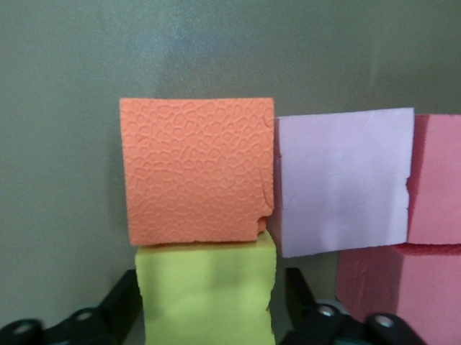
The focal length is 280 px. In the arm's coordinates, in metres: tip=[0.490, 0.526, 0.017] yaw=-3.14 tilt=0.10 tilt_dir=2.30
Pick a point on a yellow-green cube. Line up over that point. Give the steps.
Yellow-green cube: at (207, 295)
Going straight down, the gripper lands at: (213, 274)
Error right in the image ~ -0.003 m
Error up in the image ~ 0.015 m, ignoring height (the point only appears below the landing spot because of the viewpoint)
Image right, in the arm's axes = (cos(yaw), sin(yaw)) = (cos(-3.14), sin(-3.14)) = (-1.000, -0.002)
Image up, in the arm's axes = (-sin(yaw), cos(yaw)) = (0.002, -1.000)
Move = error right * image right + error up * image up = -0.003 * (-1.000, -0.002) + 0.015 * (0.002, -1.000) = (0.003, -0.015) m
Goal = tip + move = (0.490, 0.526) + (0.003, -0.015) = (0.493, 0.511) m
Length of the move = sqrt(0.003**2 + (-0.015)**2) = 0.015 m
Already lined up (within 0.02 m)? 0.015 < 0.02, so yes
